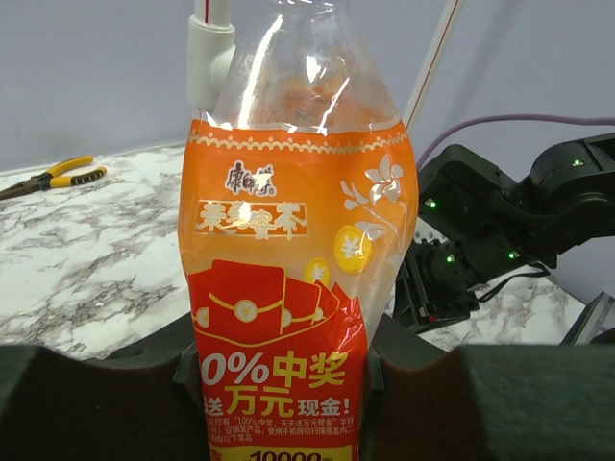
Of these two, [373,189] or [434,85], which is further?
[434,85]

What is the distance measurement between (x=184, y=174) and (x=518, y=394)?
0.068 m

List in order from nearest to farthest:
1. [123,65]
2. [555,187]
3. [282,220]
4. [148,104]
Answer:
[282,220], [555,187], [123,65], [148,104]

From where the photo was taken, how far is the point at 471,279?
36.7 centimetres

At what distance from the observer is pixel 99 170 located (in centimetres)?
61.7

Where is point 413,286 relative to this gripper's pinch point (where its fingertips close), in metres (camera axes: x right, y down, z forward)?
(0.119, 0.037, 0.262)

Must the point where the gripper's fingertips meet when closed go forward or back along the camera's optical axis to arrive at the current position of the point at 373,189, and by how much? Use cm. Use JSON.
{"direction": "back", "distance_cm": 6.4}

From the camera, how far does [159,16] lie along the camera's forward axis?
603mm

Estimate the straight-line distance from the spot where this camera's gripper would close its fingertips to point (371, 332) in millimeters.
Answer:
69

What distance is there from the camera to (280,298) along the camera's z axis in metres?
0.073

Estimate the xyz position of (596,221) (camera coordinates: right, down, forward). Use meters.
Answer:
(0.210, -0.010, 0.274)

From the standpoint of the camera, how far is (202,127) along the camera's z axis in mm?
77

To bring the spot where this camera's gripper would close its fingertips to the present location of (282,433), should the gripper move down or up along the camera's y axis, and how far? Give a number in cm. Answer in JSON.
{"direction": "down", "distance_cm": 2.3}

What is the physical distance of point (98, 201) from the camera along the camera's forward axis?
0.580 m

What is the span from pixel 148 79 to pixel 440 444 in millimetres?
741

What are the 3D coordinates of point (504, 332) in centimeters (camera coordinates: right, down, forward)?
(28.9, 14.6, 55.9)

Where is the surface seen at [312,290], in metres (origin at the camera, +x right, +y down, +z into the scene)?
(0.000, 0.011, 0.074)

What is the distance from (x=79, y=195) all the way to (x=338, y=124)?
618mm

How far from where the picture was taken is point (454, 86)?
742mm

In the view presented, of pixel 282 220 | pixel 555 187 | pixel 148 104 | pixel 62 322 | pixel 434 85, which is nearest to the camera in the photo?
pixel 282 220

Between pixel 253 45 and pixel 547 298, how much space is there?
71.2cm

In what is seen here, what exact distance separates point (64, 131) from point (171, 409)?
699 millimetres

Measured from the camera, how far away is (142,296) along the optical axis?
47.1cm

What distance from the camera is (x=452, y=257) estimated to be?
373mm

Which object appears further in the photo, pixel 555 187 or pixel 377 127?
pixel 555 187

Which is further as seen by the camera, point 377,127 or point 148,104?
point 148,104
